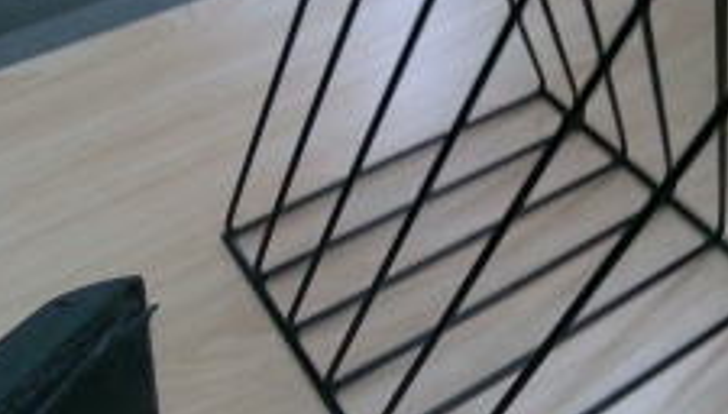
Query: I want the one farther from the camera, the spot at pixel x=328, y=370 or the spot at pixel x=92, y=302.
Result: The spot at pixel x=328, y=370
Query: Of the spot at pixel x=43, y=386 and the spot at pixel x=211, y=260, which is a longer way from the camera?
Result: The spot at pixel x=211, y=260
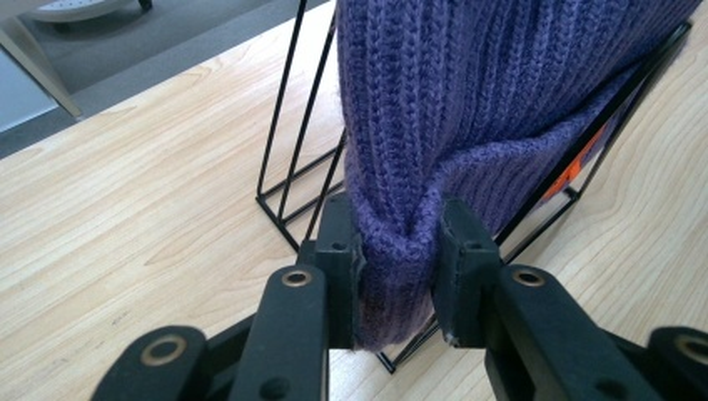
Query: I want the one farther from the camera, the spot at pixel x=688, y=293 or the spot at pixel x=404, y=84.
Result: The spot at pixel x=688, y=293
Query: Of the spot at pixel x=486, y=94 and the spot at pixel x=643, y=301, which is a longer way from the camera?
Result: The spot at pixel x=643, y=301
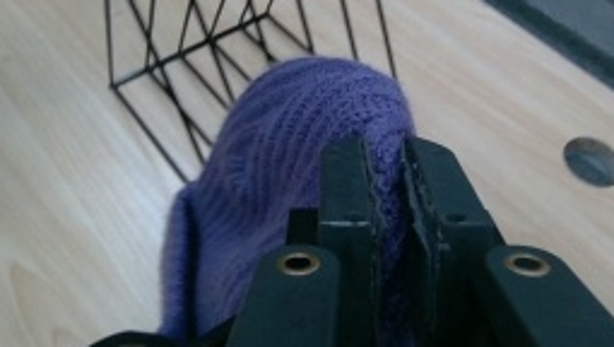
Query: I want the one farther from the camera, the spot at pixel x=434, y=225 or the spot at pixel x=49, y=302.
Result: The spot at pixel x=49, y=302
